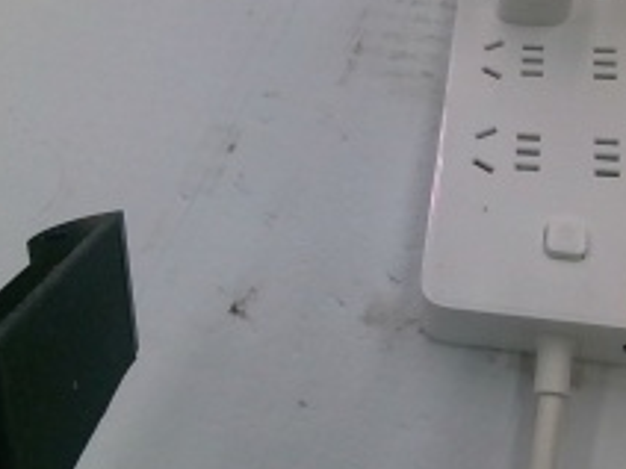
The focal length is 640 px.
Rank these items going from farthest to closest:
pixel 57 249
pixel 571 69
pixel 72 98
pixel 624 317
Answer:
pixel 72 98, pixel 571 69, pixel 624 317, pixel 57 249

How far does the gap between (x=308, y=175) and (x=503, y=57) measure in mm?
88

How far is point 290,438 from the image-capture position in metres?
0.210

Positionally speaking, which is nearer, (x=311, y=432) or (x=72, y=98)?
(x=311, y=432)

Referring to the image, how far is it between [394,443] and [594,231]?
3.62 inches

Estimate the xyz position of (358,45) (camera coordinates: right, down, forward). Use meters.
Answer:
(0.021, -0.087, 0.294)

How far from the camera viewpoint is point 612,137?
8.38 inches

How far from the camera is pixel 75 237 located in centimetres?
9.2

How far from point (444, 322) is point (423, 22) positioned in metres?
0.156

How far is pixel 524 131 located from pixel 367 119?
73 mm

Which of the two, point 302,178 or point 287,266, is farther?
point 302,178

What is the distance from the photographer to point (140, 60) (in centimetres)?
31.3

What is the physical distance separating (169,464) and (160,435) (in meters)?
0.011

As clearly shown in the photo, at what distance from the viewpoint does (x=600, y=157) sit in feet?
0.692

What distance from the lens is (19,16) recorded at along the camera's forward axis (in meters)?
0.347

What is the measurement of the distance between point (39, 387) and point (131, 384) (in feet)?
0.521

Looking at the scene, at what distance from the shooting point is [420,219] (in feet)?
0.797

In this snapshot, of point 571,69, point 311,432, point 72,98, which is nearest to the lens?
point 311,432

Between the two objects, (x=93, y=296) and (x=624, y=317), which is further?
(x=624, y=317)

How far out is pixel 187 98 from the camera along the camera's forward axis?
0.969ft

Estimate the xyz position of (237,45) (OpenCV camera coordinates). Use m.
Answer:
(-0.036, -0.090, 0.308)

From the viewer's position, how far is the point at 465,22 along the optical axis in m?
0.251

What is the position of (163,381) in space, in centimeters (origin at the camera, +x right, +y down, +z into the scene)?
(-5.3, 5.2, 22.7)
